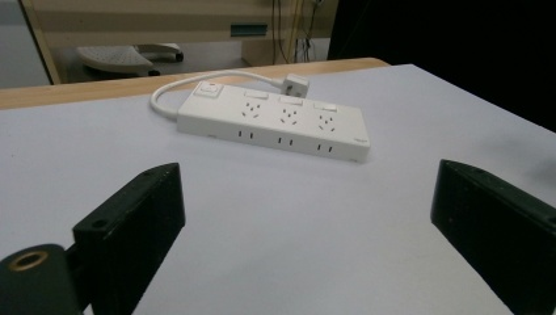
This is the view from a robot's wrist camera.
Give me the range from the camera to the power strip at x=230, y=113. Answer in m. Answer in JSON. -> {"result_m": 0.318}
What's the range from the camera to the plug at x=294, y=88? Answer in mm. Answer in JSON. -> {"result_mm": 394}
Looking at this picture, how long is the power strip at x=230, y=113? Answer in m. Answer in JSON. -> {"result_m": 0.211}
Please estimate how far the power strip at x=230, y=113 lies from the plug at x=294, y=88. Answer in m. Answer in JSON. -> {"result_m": 0.117}
